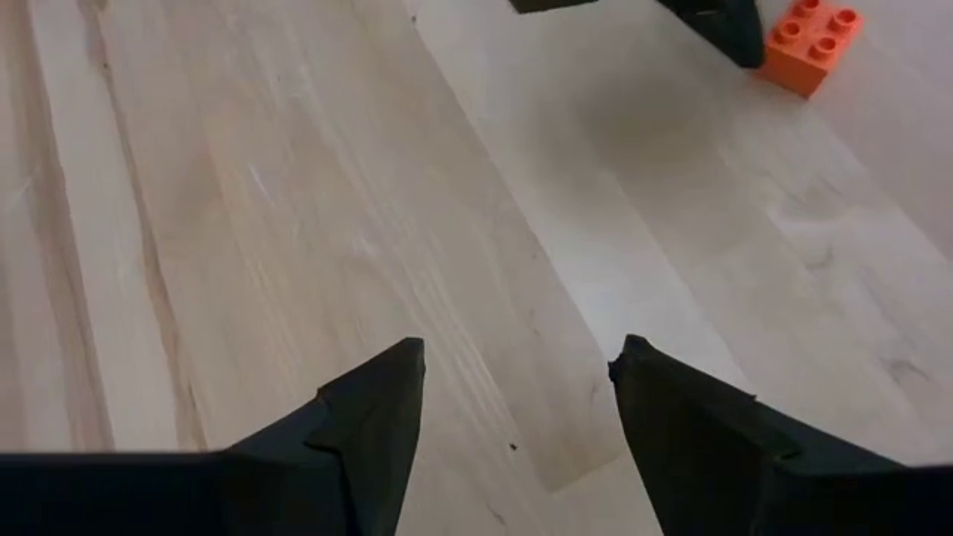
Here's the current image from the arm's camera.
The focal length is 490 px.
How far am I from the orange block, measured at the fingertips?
8.2 inches

